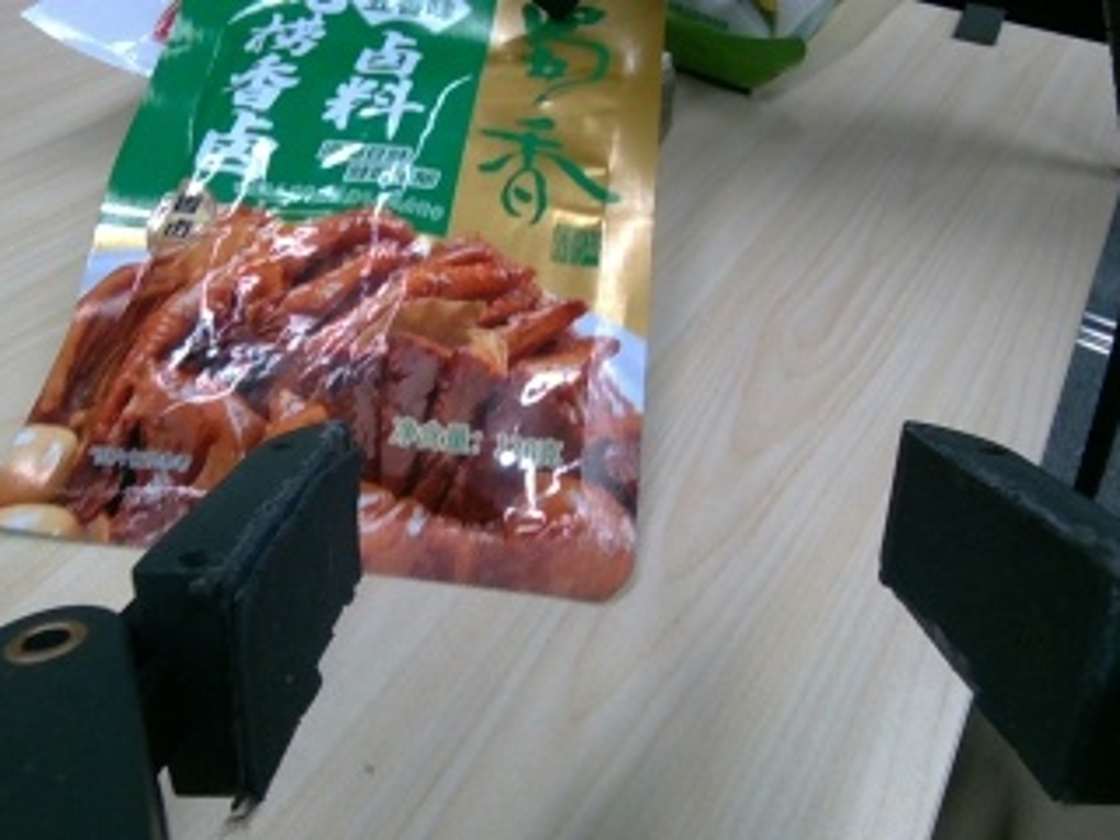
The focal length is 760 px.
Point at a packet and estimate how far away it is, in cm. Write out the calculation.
Location: (369, 264)
Edge pixels: (95, 240), (645, 305)
Span in pixels = √((645 − 95)² + (305 − 240)²) = 554 px
True span ≈ 15.4 cm
Depth = focal length × true span ÷ span in pixels = 760 × 15.4 ÷ 554 = 21.1 cm
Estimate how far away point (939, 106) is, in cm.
33.7
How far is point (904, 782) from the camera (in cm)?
15.4
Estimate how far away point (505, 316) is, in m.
0.202
